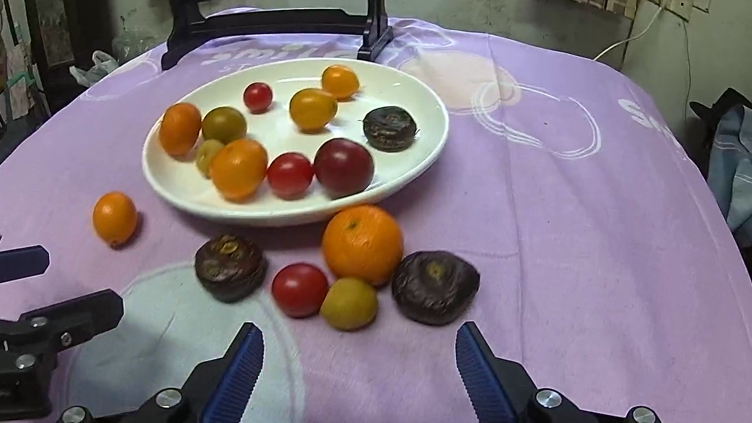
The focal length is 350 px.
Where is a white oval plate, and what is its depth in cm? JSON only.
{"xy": [178, 181], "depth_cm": 25.0}
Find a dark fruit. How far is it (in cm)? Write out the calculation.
Position in the image: (433, 285)
Edges: (396, 268), (467, 305)
Apparent size = √((467 - 396)² + (305 - 268)²) = 80 px
Physical size ≈ 4.2 cm
Distance from the camera = focal length · physical size / apparent size = 350 · 4.2 / 80 = 18.4 cm
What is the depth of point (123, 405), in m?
0.146
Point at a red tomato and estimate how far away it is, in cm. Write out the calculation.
Position in the image: (299, 288)
Edges: (287, 315), (310, 264)
Apparent size = √((310 - 287)² + (315 - 264)²) = 56 px
Physical size ≈ 2.9 cm
Distance from the camera = focal length · physical size / apparent size = 350 · 2.9 / 56 = 18.1 cm
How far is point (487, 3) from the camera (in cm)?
83.7
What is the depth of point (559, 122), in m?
0.318
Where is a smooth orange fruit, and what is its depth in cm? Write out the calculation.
Position in the image: (363, 241)
Edges: (323, 233), (402, 252)
Apparent size = √((402 - 323)² + (252 - 233)²) = 81 px
Physical size ≈ 4.4 cm
Distance from the camera = focal length · physical size / apparent size = 350 · 4.4 / 81 = 19.0 cm
